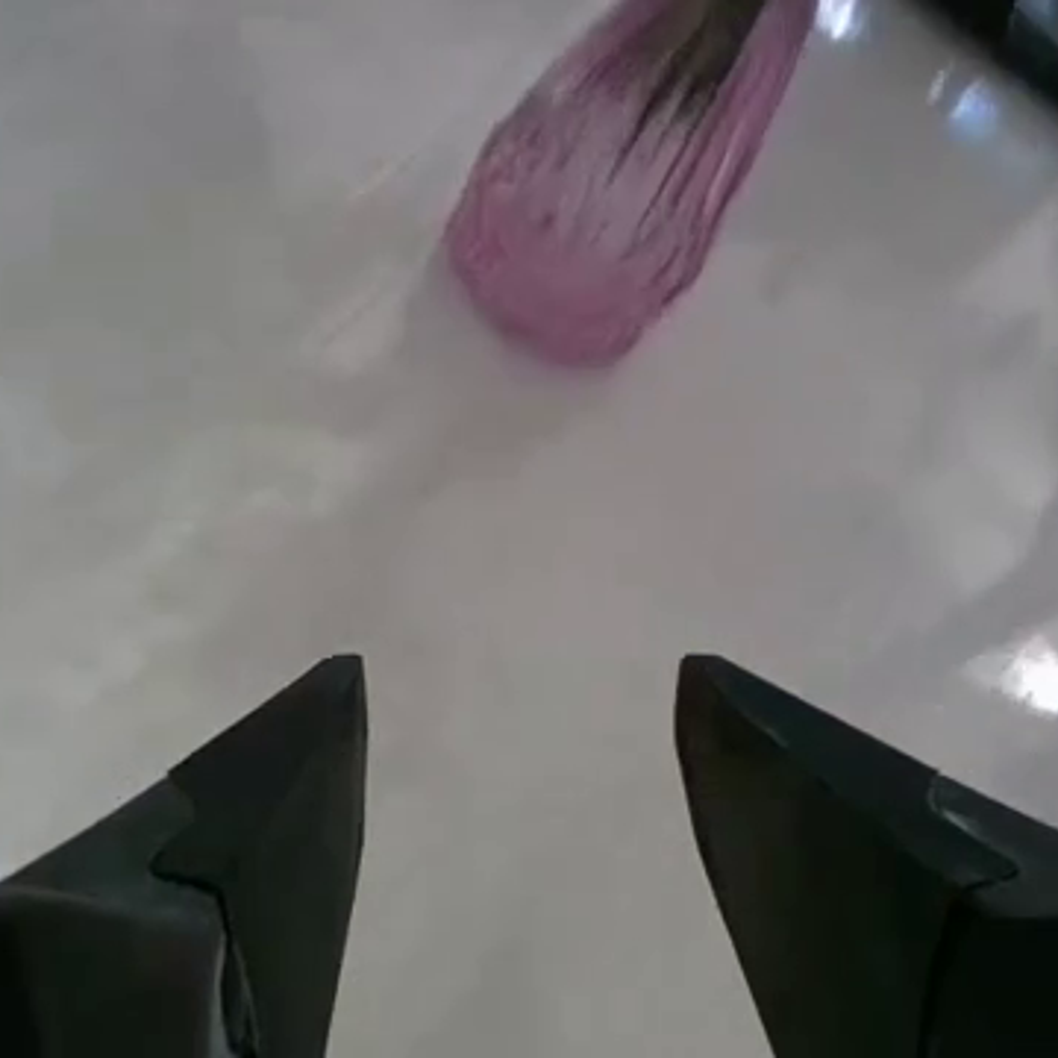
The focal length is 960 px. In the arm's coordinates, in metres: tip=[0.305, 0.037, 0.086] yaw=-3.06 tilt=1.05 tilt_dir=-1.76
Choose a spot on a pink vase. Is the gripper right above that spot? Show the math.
Pink vase: pixel (627, 177)
Going straight down, the gripper lands at: (302, 898)
Error right in the image ≈ 0.048 m
Error up in the image ≈ 0.162 m
Image right, in the arm's axes = (cos(yaw), sin(yaw)) = (cos(-3.06), sin(-3.06)) = (-0.997, -0.082)
Image up, in the arm's axes = (-sin(yaw), cos(yaw)) = (0.082, -0.997)
Move = error right · image right + error up · image up = 0.048 · (-0.997, -0.082) + 0.162 · (0.082, -0.997) = (-0.035, -0.165) m
New position = tip + move = (0.305, 0.037) + (-0.035, -0.165) = (0.270, -0.128) m
Distance to move = √((-0.035)² + (-0.165)²) = 0.169 m
Lined up (within 0.02 m)? 0.169 ≥ 0.02, so no
